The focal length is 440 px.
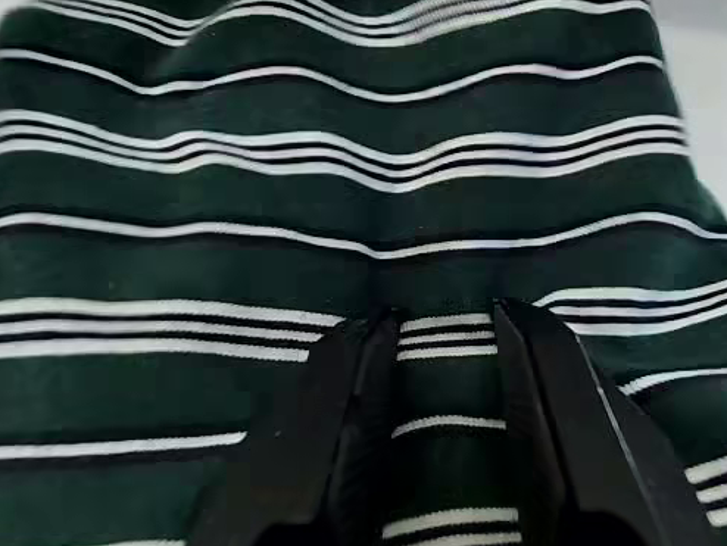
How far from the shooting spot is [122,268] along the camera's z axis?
0.103 metres

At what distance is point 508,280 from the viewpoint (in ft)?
0.344

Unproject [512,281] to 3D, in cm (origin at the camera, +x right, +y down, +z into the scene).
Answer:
(3.6, 0.2, 10.5)

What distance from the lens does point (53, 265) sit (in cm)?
10.2

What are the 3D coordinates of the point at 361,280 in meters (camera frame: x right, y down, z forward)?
(0.000, 0.002, 0.107)

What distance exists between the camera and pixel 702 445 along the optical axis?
74mm

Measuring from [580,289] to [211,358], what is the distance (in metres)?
0.084

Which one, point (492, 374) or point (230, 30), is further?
point (230, 30)

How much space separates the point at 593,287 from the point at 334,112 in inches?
3.22

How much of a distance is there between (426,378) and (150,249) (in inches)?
2.66

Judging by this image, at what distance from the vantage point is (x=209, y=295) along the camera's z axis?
100 millimetres

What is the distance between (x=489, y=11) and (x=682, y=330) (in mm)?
102

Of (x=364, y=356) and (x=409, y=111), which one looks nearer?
(x=364, y=356)

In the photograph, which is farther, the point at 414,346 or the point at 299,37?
the point at 299,37

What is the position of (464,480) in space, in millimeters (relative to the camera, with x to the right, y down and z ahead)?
(19, 39, 80)

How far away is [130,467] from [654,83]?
15.4 cm

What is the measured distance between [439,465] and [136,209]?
8.9 cm

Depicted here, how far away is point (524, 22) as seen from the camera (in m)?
0.128

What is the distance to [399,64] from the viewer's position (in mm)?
134

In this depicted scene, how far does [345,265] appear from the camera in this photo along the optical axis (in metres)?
0.107

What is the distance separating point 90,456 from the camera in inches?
3.31
